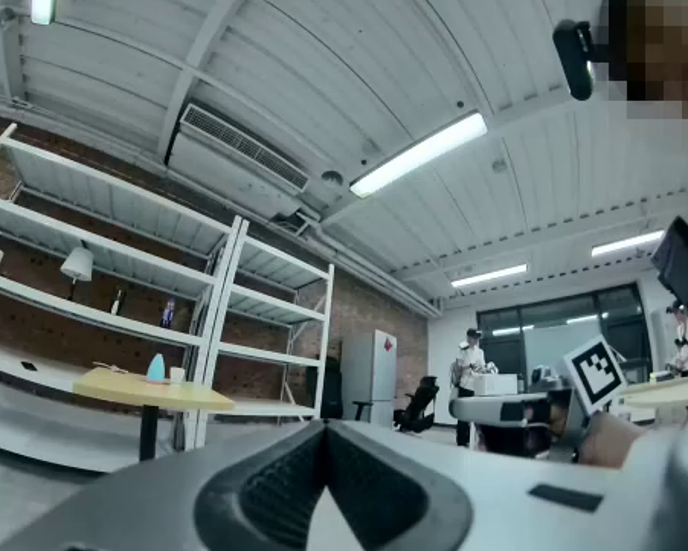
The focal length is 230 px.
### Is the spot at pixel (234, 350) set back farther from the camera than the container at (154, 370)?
yes

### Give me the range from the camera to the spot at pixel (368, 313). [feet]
12.1 ft

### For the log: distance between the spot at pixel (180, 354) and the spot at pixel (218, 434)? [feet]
2.6 ft

